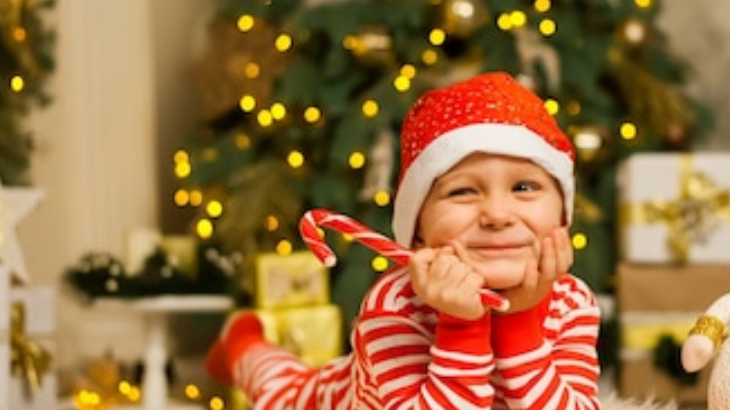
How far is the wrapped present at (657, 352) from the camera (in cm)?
355.1
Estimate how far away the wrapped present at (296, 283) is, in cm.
349.4
